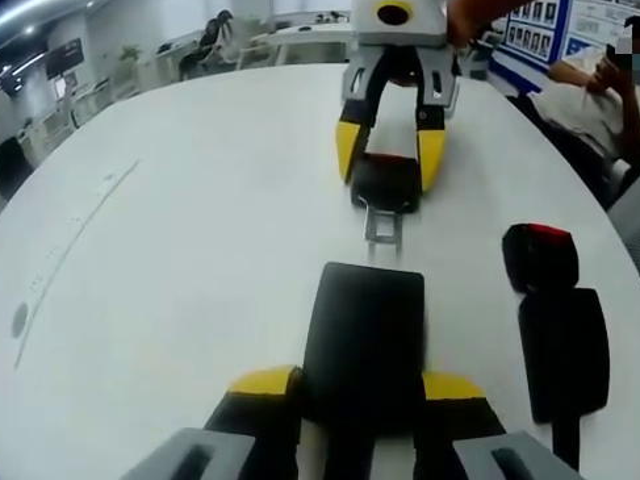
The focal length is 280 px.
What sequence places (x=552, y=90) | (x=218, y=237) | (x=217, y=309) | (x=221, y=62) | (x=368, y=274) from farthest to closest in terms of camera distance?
(x=221, y=62), (x=552, y=90), (x=218, y=237), (x=217, y=309), (x=368, y=274)

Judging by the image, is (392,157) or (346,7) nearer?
(392,157)

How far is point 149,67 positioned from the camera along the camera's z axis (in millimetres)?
2795

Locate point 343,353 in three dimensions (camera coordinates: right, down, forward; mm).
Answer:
(8, 42, 98)

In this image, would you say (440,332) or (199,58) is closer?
(440,332)

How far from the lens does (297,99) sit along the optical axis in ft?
1.25

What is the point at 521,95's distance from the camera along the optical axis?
777 millimetres

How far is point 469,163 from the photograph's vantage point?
24.1 centimetres

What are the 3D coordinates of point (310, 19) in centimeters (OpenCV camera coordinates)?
(-23.5, -310.7, 303.0)

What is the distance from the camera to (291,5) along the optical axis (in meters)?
3.01

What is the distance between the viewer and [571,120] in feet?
1.93

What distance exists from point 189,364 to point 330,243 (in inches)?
4.47

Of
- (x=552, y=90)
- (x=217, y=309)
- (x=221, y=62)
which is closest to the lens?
(x=217, y=309)

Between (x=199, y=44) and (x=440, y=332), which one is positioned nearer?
(x=440, y=332)

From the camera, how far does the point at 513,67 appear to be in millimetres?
1836

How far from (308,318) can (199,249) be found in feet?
0.31

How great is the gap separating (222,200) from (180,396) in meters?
0.15

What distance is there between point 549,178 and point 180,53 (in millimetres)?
4508

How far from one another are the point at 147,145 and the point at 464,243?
1.328ft

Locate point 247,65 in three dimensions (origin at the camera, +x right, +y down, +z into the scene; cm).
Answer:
(-71.1, -159.8, 214.9)

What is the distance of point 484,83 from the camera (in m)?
0.49

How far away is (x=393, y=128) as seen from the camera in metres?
0.29

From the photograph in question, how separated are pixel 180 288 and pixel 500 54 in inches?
134.07
